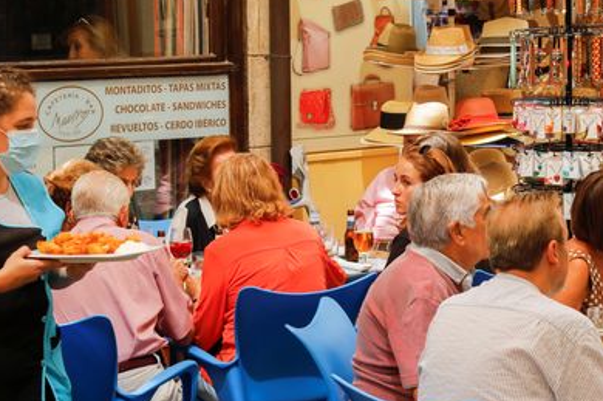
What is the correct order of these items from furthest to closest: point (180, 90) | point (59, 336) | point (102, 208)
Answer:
point (180, 90), point (102, 208), point (59, 336)

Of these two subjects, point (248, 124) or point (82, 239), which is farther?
point (248, 124)

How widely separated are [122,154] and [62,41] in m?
1.58

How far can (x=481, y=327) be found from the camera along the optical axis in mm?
4069

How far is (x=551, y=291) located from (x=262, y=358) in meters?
1.83

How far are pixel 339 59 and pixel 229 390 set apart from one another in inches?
150

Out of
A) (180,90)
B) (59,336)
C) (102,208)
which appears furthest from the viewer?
(180,90)

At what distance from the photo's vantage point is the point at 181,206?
7.67 metres

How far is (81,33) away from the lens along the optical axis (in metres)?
8.61

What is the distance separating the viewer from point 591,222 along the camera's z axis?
5.44m

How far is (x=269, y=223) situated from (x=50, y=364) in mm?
1674

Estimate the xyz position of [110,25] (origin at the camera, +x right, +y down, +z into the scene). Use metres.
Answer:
(-1.00, -0.92, 8.73)

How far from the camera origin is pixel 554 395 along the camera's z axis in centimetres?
400

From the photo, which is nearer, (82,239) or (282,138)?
(82,239)

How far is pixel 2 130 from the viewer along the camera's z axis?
15.2 ft

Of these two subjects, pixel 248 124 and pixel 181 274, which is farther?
pixel 248 124

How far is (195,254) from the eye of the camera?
7.67 m

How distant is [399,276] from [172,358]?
1.86m

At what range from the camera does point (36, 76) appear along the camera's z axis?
8.33 metres

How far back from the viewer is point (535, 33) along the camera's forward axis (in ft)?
27.0

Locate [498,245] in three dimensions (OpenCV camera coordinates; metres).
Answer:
(0.50, 0.11, 4.18)

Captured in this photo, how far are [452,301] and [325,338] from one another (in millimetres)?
1024

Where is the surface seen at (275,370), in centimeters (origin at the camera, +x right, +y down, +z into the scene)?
(-9, 61, 590)
